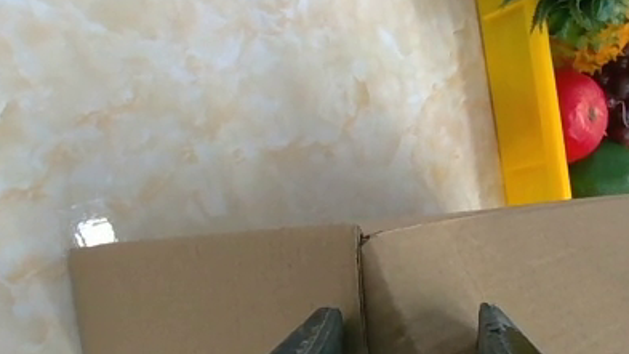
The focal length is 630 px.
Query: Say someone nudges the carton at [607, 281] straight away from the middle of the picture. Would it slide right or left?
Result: right
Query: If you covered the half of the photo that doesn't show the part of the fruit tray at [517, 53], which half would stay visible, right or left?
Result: right
